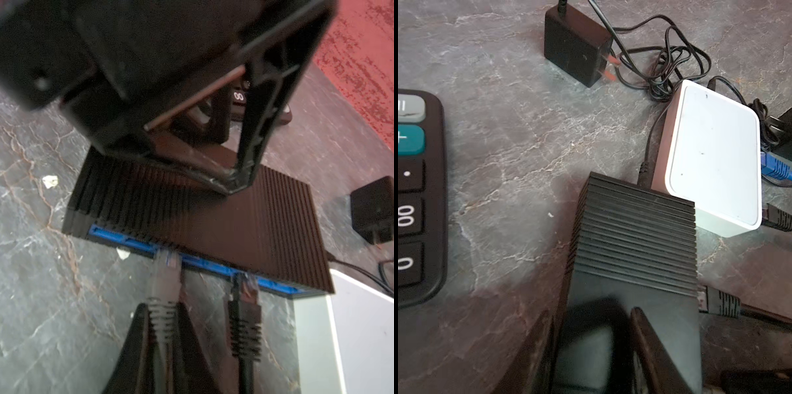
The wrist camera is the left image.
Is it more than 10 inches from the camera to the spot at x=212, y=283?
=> No
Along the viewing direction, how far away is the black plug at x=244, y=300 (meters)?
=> 0.11 meters
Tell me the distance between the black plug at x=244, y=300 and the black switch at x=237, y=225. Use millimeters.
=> 33 millimeters
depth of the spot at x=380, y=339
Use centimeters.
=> 14 centimeters
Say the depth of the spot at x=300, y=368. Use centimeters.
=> 13 centimeters
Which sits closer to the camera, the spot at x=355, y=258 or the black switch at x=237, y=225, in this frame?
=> The black switch at x=237, y=225
